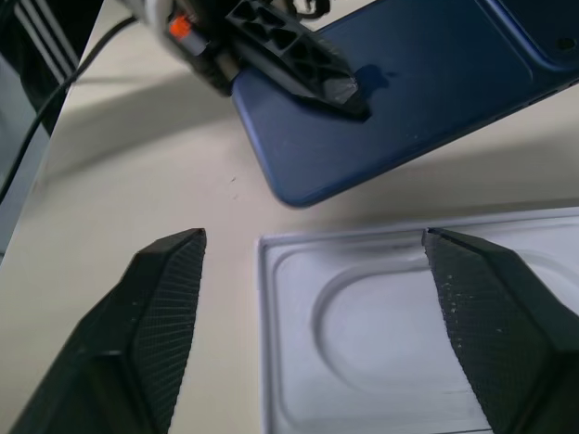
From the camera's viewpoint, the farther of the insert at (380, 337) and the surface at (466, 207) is the surface at (466, 207).
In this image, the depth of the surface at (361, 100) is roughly 14.1 cm.
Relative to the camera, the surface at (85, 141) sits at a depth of 28.0 cm.
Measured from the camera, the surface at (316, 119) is 14.6 cm away.
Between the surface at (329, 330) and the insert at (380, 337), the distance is 2.4 cm.
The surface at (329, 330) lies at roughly 17.4 cm from the camera.
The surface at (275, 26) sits 14.7 cm from the camera.
